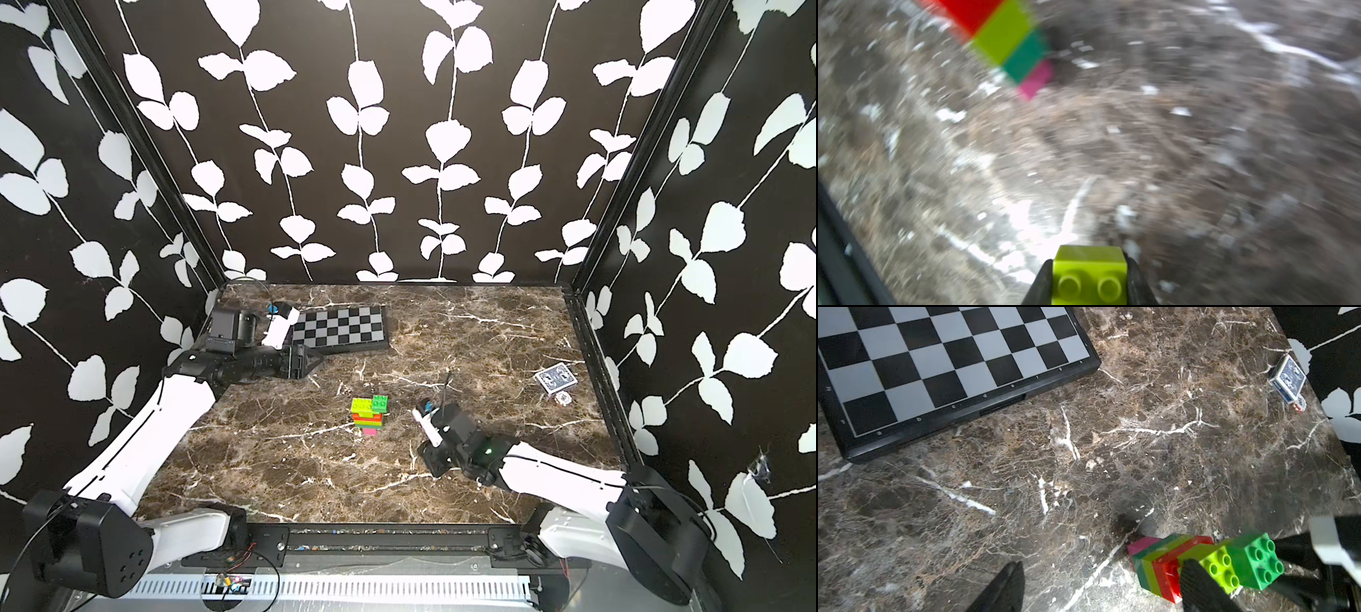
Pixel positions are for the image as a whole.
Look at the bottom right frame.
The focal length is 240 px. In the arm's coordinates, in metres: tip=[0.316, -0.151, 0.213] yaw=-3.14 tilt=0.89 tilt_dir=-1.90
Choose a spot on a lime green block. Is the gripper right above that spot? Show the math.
Lime green block: at (1200, 567)
Spot straight below the gripper: (1031, 543)
Offset right in the picture ≈ 0.029 m
Offset up in the picture ≈ 0.001 m
Picture right, in the arm's axes = (cos(yaw), sin(yaw)) = (cos(-3.14), sin(-3.14)) = (-1.000, -0.002)
Picture up, in the arm's axes = (-sin(yaw), cos(yaw)) = (0.002, -1.000)
Move = offset right × picture right + offset up × picture up = 0.029 × (-1.000, -0.002) + 0.001 × (0.002, -1.000) = (-0.029, -0.001) m
New position = tip + move = (0.316, -0.151) + (-0.029, -0.001) = (0.287, -0.152) m
Distance to move = √((-0.029)² + (-0.001)²) = 0.029 m
Lined up (within 0.02 m)? 0.029 ≥ 0.02, so no
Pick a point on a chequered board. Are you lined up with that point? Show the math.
Chequered board: at (937, 350)
Spot straight below the gripper: (1031, 543)
Offset right in the picture ≈ -0.118 m
Offset up in the picture ≈ 0.180 m
Picture right, in the arm's axes = (cos(yaw), sin(yaw)) = (cos(-3.14), sin(-3.14)) = (-1.000, -0.002)
Picture up, in the arm's axes = (-sin(yaw), cos(yaw)) = (0.002, -1.000)
Move = offset right × picture right + offset up × picture up = -0.118 × (-1.000, -0.002) + 0.180 × (0.002, -1.000) = (0.118, -0.180) m
New position = tip + move = (0.316, -0.151) + (0.118, -0.180) = (0.434, -0.331) m
Distance to move = √(0.118² + (-0.180)²) = 0.215 m
Lined up (within 0.02 m)? 0.215 ≥ 0.02, so no
